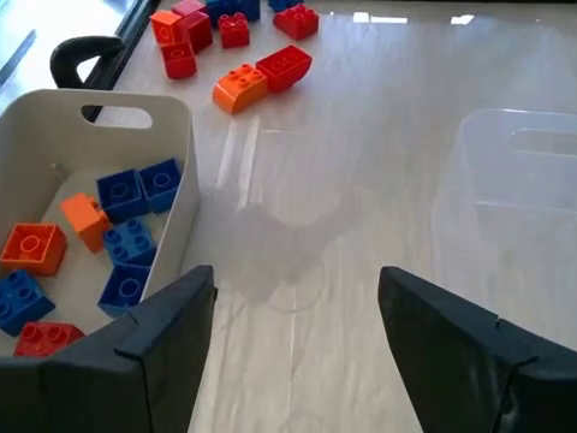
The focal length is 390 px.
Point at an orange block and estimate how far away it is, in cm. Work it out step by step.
Location: (88, 220)
Edge pixels: (72, 197), (102, 238)
Size in the image = sqrt((102 - 72)^2 + (238 - 197)^2) = 51 px
Physical size ≈ 3.8 cm
Distance from the camera = focal length * physical size / size in the image = 390 * 3.8 / 51 = 29.1 cm
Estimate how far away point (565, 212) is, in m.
0.296
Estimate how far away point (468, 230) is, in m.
0.292
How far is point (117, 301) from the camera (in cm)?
25.0
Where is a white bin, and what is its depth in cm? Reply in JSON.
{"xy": [40, 160], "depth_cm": 31.0}
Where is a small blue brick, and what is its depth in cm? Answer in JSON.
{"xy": [16, 302], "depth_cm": 25.4}
